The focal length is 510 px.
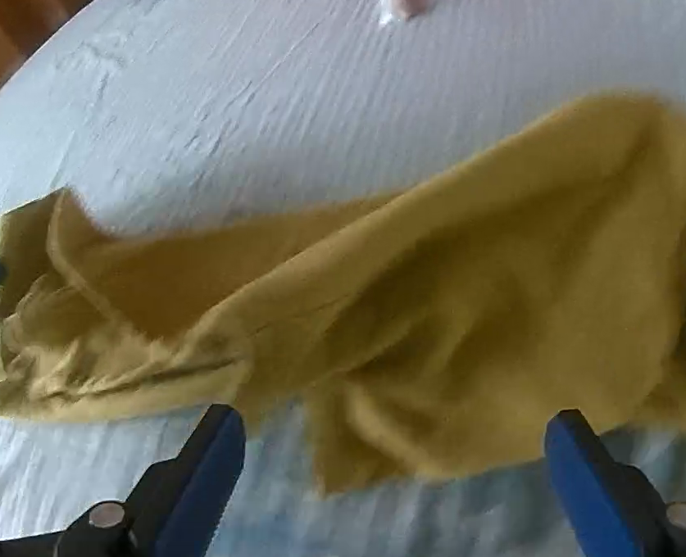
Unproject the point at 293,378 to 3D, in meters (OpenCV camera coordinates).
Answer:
(-0.021, 0.042, 0.211)

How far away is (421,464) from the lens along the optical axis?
0.189 metres

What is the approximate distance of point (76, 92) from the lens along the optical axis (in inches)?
18.64

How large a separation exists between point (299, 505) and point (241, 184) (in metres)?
0.194

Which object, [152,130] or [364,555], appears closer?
[364,555]

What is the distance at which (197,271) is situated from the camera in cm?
26.8

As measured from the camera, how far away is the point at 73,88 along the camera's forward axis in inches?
19.12

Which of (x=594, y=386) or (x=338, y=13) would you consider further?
(x=338, y=13)

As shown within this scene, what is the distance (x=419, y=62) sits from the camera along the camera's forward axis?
12.48 inches

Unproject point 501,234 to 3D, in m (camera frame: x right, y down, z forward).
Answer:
(0.061, -0.017, 0.188)

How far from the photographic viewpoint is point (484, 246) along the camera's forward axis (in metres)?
0.190

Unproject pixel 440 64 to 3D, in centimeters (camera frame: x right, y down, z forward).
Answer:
(6.2, -14.2, 31.0)

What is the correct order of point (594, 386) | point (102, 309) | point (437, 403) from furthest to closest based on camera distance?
point (102, 309)
point (437, 403)
point (594, 386)

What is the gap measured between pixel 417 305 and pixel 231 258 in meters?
0.116

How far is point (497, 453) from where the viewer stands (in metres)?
0.181

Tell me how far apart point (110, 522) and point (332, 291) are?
0.133 meters

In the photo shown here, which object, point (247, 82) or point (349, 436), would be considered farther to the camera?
point (247, 82)

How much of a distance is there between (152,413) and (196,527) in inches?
7.17

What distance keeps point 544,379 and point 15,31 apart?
98.1cm

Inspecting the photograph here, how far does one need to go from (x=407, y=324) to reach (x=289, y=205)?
12.3 cm

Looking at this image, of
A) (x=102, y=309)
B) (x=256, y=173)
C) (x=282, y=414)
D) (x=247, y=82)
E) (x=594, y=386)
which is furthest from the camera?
(x=247, y=82)

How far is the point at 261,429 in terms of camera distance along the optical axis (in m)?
0.229

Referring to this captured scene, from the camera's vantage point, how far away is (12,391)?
0.916ft
